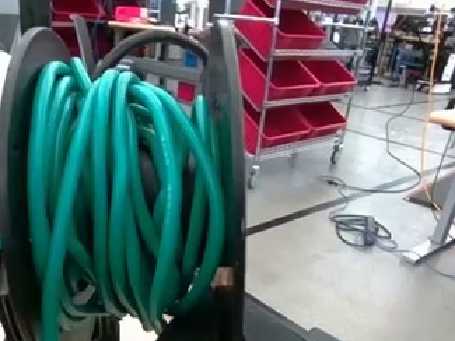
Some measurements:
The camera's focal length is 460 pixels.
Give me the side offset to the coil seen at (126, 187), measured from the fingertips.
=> Left by 20 millimeters.
